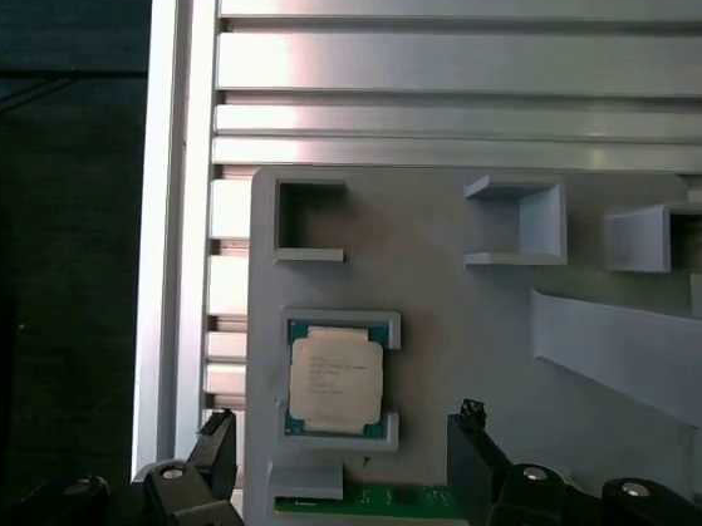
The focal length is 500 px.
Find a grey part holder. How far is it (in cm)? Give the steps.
Pixel: (662, 237)
Edge pixels: (659, 205), (659, 271)
Size in pixels = 271 - 205 = 66 px
True size ≈ 2.8 cm
Depth = focal length · true size / size in pixels = 500 · 2.8 / 66 = 21.2 cm
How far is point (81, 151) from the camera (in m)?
1.138
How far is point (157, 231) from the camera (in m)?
0.262
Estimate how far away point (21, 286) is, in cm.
112.7
